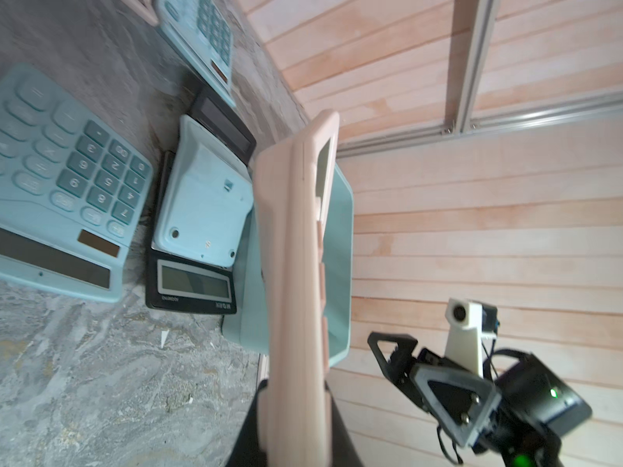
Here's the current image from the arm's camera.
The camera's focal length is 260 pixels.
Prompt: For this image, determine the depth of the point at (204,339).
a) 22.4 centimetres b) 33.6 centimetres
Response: b)

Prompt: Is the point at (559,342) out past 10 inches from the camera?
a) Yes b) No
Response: a)

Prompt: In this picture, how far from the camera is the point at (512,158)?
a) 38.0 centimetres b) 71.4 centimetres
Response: b)

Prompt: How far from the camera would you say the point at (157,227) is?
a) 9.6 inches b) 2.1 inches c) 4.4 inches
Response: a)

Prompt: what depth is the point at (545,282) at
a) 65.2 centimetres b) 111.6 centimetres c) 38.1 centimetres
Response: a)

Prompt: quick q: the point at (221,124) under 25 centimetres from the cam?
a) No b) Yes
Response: a)

